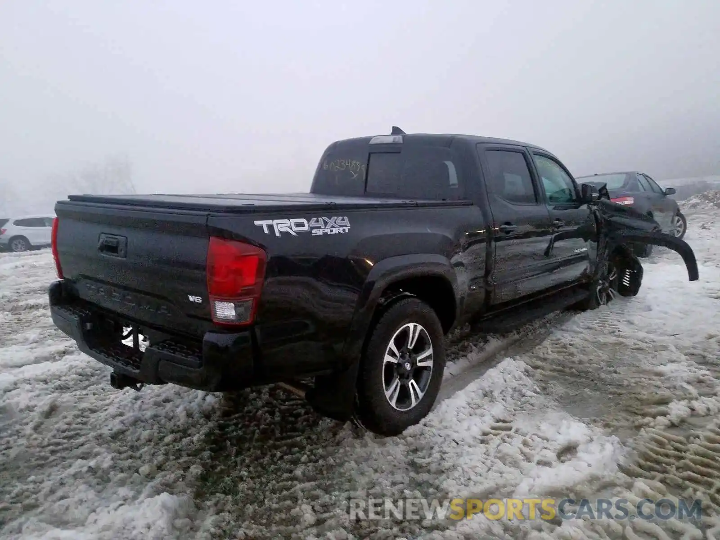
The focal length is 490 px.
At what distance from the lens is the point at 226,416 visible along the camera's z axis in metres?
3.39

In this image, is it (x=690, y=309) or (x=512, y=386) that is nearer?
(x=512, y=386)

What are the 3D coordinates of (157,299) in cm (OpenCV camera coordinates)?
(-105, 15, 251)

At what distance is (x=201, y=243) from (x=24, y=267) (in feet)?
32.9

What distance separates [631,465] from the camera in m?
2.76

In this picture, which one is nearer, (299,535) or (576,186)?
(299,535)

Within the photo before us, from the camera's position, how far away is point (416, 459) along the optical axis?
287cm

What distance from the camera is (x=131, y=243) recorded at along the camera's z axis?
8.45ft

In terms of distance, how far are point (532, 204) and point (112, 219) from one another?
3.31 meters

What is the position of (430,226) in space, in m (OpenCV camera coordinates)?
(0.46, -0.29, 3.16)

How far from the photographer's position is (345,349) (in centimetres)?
265

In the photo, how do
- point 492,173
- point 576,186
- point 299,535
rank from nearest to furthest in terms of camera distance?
1. point 299,535
2. point 492,173
3. point 576,186

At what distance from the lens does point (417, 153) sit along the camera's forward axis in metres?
4.07

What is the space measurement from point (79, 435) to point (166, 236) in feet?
5.51

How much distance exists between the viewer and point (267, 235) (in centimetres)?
226

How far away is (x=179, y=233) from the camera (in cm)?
234

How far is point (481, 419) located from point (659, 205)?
9.03 meters

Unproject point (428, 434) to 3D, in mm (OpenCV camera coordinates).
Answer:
(439, 1056, 3107)

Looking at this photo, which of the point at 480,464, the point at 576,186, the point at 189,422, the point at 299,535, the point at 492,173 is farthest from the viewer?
the point at 576,186

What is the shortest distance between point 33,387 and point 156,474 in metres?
1.67

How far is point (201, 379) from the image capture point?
2256 millimetres

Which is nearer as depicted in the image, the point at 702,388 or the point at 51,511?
the point at 51,511

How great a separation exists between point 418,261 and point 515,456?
4.23ft
